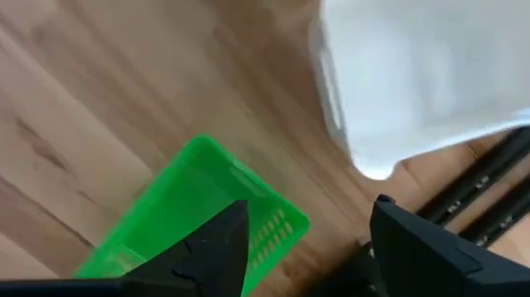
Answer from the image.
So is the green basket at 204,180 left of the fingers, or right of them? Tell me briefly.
Left.
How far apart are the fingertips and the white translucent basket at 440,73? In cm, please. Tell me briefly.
Looks like 25.6 cm.
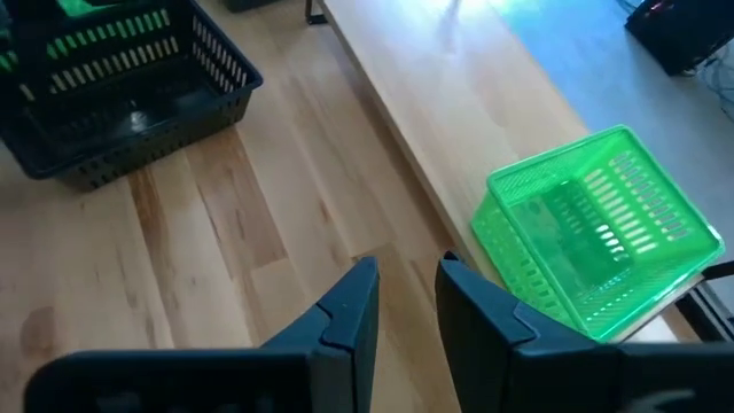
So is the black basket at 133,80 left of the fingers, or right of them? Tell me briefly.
Left.
